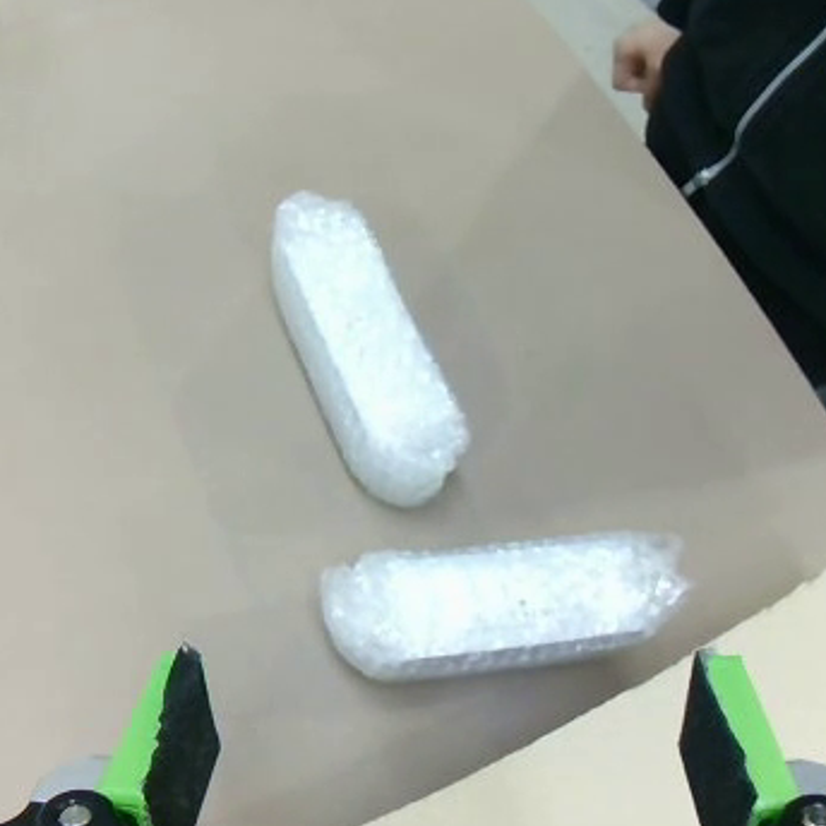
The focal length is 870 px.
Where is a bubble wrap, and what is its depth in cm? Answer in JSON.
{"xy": [392, 414], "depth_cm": 42.9}
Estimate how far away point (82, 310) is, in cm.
51.6
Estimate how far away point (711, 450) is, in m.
0.53
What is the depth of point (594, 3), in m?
1.91
